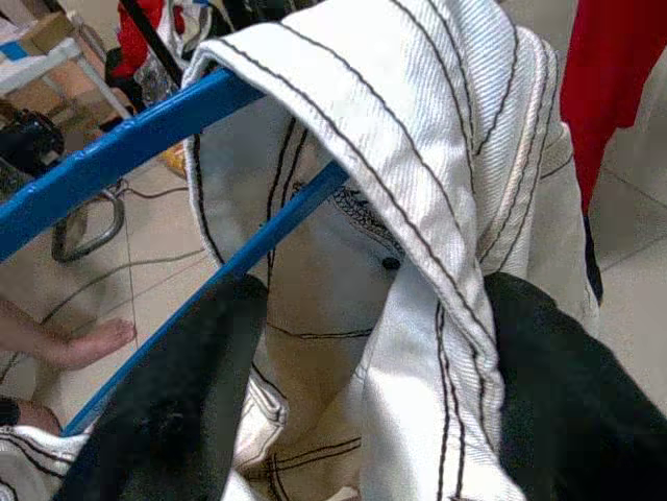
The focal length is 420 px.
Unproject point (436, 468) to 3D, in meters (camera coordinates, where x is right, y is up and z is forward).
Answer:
(0.023, -0.050, 0.094)

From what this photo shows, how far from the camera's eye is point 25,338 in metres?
0.897

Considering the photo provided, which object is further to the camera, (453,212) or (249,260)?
(249,260)

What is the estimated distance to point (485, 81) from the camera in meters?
0.089

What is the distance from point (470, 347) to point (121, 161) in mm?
74

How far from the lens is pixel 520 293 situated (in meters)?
0.077

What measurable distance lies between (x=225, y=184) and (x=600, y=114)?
601 millimetres

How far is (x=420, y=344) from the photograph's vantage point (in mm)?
97

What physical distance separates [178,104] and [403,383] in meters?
0.084

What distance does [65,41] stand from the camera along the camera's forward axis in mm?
1104

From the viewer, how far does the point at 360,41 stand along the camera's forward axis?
7.6 centimetres

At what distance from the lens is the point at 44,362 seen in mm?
1000

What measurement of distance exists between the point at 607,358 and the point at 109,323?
1091 millimetres

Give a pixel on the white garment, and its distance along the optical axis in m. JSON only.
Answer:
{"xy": [438, 209], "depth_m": 0.071}

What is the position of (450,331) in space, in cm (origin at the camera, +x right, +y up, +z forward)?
(2.3, -1.7, 8.1)

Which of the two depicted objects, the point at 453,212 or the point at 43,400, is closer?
the point at 453,212

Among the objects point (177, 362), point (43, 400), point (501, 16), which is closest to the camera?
point (177, 362)

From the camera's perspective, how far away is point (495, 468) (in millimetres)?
82
